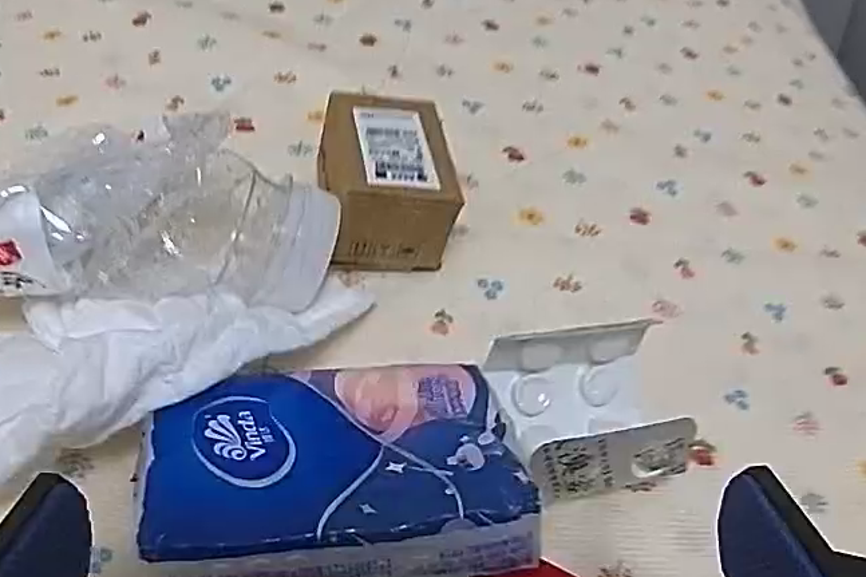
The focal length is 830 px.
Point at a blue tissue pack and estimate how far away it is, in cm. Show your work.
Position in the image: (336, 477)
Opposite edges: (139, 496), (527, 469)
Size in pixels = √((527 - 139)² + (496 - 469)²) = 389 px
True size ≈ 7.1 cm
Distance = focal length × true size / size in pixels = 830 × 7.1 / 389 = 15.1 cm
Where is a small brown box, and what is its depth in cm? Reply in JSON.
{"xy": [392, 178], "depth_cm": 20.8}
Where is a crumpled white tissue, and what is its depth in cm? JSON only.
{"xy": [122, 371], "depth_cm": 15.3}
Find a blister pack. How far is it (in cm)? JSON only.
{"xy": [577, 392], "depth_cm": 19.4}
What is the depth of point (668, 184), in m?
0.267
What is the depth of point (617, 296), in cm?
22.7
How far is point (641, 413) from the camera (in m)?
0.198
